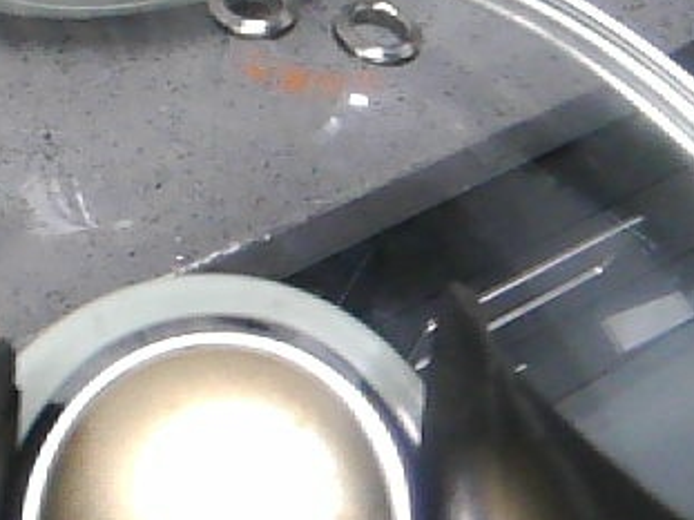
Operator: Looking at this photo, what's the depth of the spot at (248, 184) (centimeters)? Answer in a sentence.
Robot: It's roughly 34.7 centimeters from the lens.
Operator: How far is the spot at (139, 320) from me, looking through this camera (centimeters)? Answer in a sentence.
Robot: I'd say 12.0 centimeters.
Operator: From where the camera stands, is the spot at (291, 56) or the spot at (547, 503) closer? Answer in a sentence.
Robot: The spot at (547, 503) is closer to the camera.
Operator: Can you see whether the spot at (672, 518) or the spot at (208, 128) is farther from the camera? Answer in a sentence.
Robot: The spot at (208, 128), it's more distant.
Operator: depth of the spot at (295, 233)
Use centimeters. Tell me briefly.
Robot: 34.4 centimeters, roughly.
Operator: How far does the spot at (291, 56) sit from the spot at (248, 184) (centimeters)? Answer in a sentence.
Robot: I'd say 5.4 centimeters.
